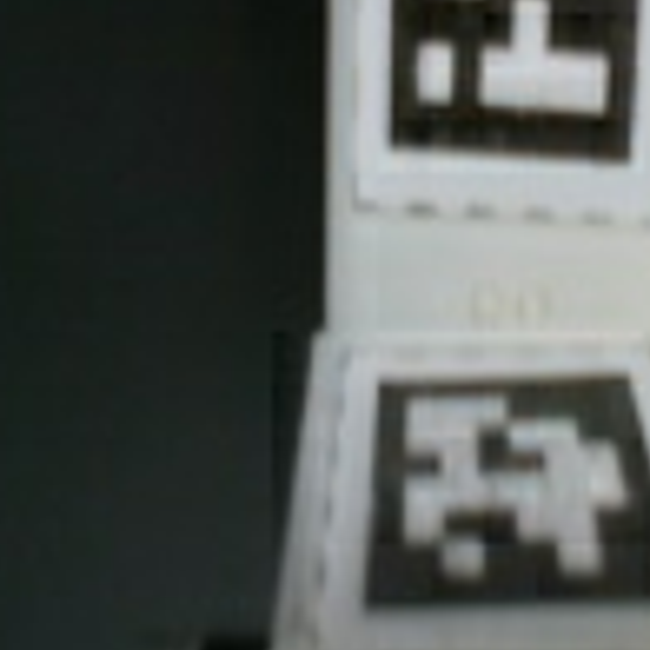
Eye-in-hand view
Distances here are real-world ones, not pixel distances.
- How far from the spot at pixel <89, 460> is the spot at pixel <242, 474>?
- 27 mm
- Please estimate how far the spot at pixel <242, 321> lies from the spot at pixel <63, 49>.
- 41 mm
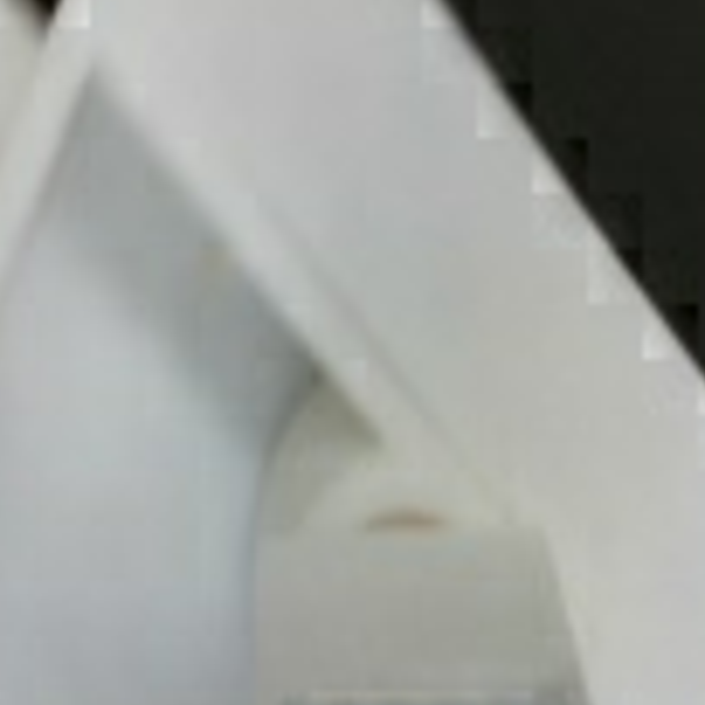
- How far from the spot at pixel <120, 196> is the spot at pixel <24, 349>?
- 17 mm
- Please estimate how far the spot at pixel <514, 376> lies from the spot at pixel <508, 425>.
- 3 mm
